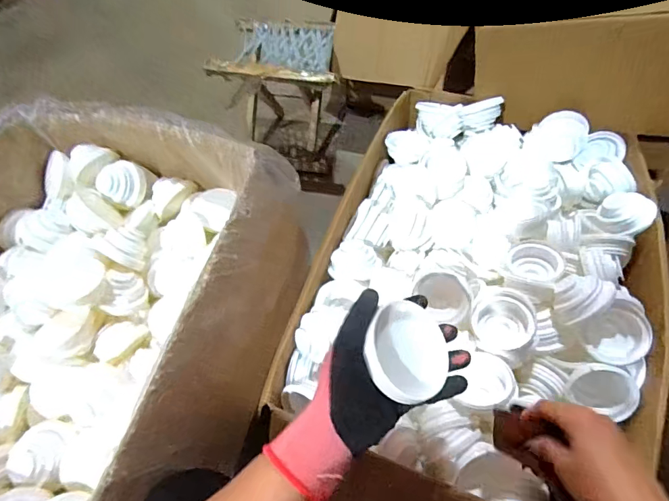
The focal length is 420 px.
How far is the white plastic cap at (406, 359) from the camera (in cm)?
37.7
